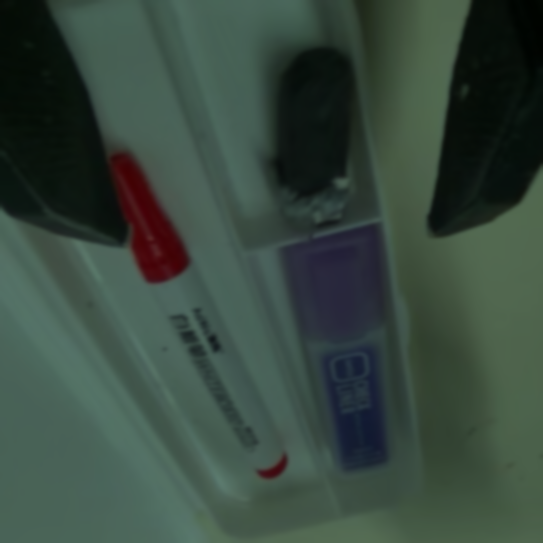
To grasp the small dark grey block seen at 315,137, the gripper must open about 0.017 m.
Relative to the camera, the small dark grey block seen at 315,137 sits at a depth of 0.115 m.
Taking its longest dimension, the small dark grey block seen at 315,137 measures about 0.042 m.
